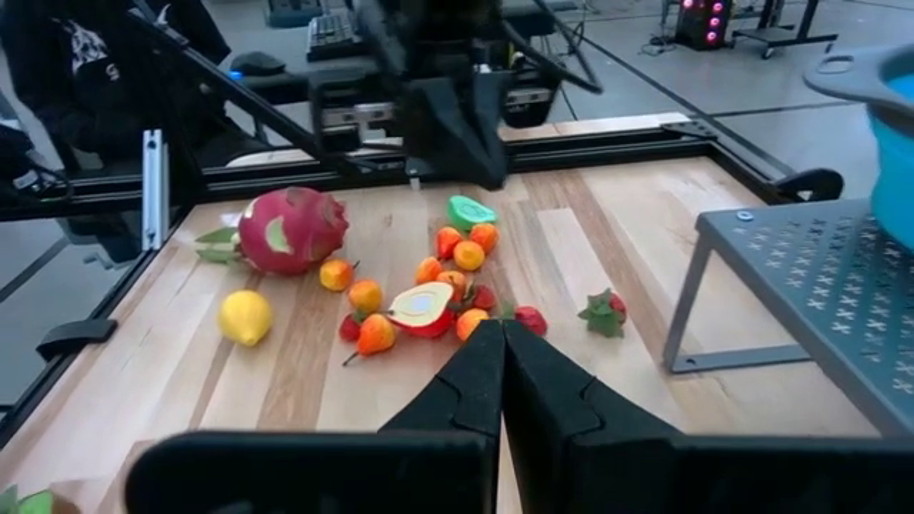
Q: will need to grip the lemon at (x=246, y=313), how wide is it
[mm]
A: 44
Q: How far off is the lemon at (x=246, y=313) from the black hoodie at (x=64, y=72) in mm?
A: 1038
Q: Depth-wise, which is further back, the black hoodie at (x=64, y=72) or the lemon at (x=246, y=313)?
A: black hoodie
